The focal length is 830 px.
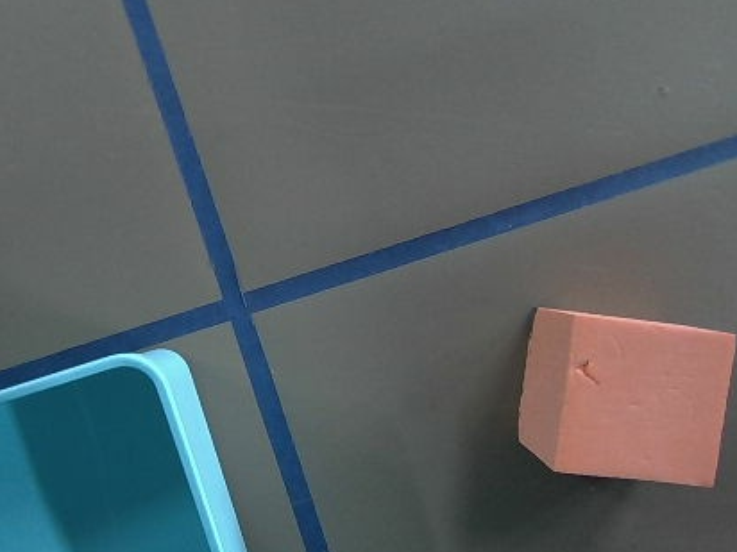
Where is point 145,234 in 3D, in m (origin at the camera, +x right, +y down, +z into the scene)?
(-0.097, -0.018, 0.360)

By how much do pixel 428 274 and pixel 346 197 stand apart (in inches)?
1.95

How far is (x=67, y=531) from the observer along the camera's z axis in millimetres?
358

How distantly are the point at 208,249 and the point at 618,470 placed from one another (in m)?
0.191

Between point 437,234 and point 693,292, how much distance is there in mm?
117

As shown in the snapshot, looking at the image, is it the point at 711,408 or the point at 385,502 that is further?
the point at 385,502

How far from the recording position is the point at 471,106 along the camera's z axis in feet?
1.217

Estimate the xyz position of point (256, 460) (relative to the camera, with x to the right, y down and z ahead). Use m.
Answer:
(-0.050, 0.083, 0.366)

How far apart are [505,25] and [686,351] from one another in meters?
0.157

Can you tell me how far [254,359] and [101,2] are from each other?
16.7 centimetres

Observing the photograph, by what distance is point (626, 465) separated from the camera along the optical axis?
32.1 centimetres

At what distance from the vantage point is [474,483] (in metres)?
0.376

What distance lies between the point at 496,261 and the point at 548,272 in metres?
0.024

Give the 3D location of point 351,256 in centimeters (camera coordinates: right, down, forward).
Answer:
(-0.8, -0.9, 36.8)

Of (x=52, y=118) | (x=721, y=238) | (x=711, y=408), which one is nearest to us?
(x=711, y=408)

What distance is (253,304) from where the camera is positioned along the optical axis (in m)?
0.365

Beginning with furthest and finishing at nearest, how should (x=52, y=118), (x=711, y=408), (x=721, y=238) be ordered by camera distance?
(x=721, y=238) > (x=52, y=118) > (x=711, y=408)

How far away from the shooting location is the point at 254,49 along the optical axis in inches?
14.25

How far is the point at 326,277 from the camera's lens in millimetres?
367

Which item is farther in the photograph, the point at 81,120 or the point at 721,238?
the point at 721,238

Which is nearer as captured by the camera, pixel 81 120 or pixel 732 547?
pixel 81 120

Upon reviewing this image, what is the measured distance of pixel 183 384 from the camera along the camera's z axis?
324 mm

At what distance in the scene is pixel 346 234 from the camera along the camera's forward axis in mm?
367
